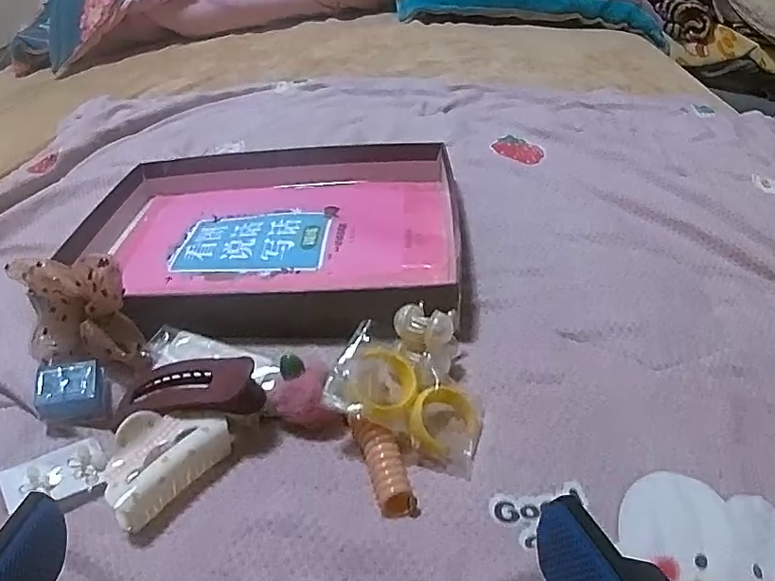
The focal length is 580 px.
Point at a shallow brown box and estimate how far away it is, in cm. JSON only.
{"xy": [455, 249], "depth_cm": 37.4}
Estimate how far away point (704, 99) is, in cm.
65.2
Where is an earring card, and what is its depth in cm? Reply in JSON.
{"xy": [53, 476], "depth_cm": 29.1}
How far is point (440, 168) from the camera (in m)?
0.505
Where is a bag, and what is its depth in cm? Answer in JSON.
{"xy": [417, 405], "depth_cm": 28.5}
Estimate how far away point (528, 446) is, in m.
0.276
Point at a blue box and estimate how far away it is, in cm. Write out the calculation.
Pixel: (70, 391)
Opposite edges: (69, 362), (73, 426)
Apparent span = sqrt((73 - 69)**2 + (426 - 362)**2) = 64 px
Physical span ~ 3.9 cm
Distance = focal length * physical span / apparent span = 580 * 3.9 / 64 = 35.3 cm
